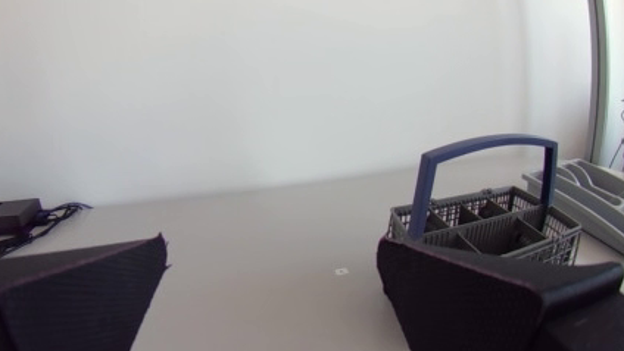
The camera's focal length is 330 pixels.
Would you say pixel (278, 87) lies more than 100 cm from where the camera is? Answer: No.
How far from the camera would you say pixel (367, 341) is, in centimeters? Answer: The depth is 35.0 cm.
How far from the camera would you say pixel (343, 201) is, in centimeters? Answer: Pixel (343, 201) sits about 72.6 cm away.
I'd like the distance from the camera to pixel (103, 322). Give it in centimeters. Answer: Pixel (103, 322) sits about 6.0 cm away.
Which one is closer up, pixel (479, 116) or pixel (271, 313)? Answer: Should be pixel (271, 313).
